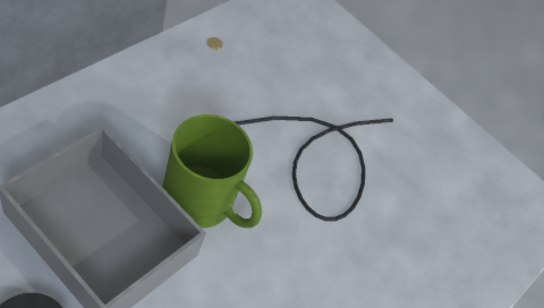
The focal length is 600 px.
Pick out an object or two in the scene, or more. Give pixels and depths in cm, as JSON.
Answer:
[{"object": "mug", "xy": [212, 159], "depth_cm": 65.3}, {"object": "tray", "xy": [101, 224], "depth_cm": 59.7}]

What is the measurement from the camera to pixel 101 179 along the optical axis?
627 millimetres

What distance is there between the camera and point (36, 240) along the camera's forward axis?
0.54 meters

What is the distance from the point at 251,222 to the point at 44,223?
0.20 meters

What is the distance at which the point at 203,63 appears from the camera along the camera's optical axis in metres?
0.76

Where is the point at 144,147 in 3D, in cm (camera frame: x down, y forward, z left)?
(-0.7, 66.7, 14.3)

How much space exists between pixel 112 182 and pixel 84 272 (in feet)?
0.35

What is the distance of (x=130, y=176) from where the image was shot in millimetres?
616

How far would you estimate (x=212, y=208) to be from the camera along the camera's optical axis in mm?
597

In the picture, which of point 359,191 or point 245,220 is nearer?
point 245,220

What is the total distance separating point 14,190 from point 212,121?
0.20m

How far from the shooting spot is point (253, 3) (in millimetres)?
851

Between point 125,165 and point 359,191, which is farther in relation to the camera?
point 359,191

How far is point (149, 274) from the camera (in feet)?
1.74

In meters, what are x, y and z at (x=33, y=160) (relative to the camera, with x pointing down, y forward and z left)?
(0.006, 0.622, 0.252)

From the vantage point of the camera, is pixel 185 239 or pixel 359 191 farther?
pixel 359 191

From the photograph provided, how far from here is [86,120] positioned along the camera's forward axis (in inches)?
26.30

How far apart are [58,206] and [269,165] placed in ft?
0.79
